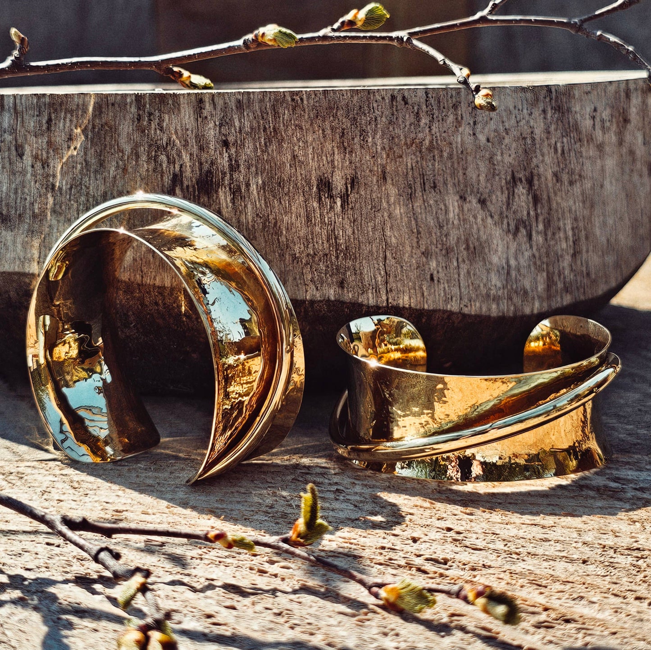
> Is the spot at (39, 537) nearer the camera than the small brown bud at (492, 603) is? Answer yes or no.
No
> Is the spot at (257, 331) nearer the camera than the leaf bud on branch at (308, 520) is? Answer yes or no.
No
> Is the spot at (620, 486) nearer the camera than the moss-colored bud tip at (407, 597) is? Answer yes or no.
No
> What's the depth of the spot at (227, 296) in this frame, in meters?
0.279 meters
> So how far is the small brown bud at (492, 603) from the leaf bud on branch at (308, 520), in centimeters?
3.8 centimeters
